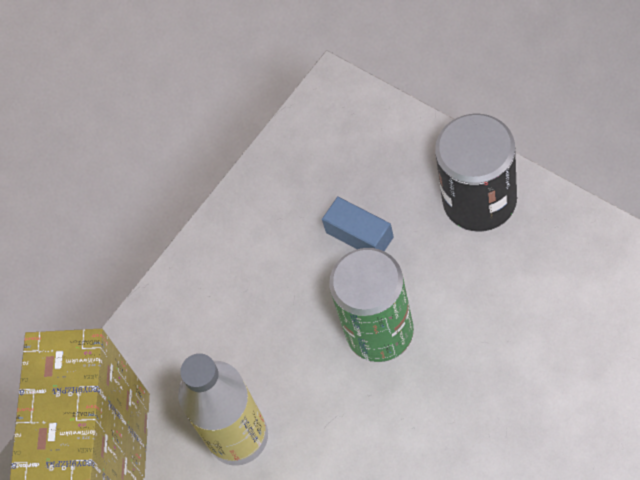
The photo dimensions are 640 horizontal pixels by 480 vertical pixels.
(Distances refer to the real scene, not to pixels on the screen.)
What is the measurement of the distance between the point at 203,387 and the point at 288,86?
4.455 ft

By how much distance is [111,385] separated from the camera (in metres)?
1.248

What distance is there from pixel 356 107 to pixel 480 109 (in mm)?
959

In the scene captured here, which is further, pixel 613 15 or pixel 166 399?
pixel 613 15

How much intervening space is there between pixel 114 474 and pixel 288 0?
58.22 inches

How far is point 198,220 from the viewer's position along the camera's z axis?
4.774 ft

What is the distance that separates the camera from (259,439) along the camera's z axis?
1.314 m

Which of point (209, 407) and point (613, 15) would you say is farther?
point (613, 15)

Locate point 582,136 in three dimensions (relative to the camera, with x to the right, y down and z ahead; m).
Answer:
(0.435, -0.172, 2.363)

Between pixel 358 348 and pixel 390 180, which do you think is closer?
pixel 358 348

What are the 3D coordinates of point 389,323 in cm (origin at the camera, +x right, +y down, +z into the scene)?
(6.3, 7.5, 128.2)

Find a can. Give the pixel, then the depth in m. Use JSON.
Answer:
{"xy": [372, 304], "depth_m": 1.253}

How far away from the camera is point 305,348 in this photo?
1.376 meters

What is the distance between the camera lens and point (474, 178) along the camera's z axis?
4.292ft

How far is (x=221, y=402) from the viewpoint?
1215 mm

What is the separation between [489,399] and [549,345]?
78 millimetres

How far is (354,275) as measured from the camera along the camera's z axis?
126.7cm

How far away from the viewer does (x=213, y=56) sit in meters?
2.540
